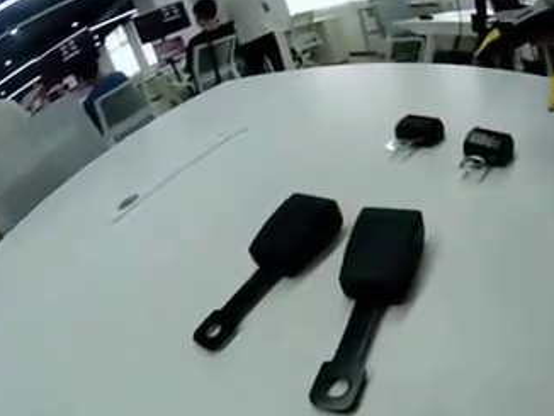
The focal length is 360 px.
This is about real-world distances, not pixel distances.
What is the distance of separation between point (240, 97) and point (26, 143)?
2.464 ft

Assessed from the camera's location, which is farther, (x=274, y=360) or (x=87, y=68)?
(x=87, y=68)

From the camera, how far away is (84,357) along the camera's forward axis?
28.0cm

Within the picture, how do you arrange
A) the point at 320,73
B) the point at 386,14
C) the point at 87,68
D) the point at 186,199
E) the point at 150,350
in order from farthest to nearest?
the point at 87,68 → the point at 386,14 → the point at 320,73 → the point at 186,199 → the point at 150,350

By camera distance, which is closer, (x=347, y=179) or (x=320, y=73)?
(x=347, y=179)

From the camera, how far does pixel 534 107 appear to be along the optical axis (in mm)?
432

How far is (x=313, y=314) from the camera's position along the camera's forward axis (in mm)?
240

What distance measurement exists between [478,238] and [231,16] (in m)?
3.28

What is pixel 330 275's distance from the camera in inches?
10.52

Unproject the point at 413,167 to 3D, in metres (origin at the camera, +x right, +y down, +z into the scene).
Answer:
(0.143, -0.048, 0.364)

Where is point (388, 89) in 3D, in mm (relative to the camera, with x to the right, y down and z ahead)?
(194, -225, 615)

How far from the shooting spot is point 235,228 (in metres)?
0.36

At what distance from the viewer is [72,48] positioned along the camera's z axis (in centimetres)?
385.0

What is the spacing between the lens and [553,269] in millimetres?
203

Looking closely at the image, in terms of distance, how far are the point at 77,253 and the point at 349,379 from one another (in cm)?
43.2

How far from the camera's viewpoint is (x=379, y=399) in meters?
0.17

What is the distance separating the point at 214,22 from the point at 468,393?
3.10 m

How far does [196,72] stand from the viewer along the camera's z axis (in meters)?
2.65

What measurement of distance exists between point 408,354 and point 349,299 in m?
0.06

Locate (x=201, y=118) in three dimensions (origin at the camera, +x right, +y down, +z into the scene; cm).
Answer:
(-17.6, -21.6, 82.0)

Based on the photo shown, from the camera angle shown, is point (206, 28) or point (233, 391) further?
point (206, 28)

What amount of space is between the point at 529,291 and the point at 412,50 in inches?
81.05

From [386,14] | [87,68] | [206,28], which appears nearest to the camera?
[386,14]
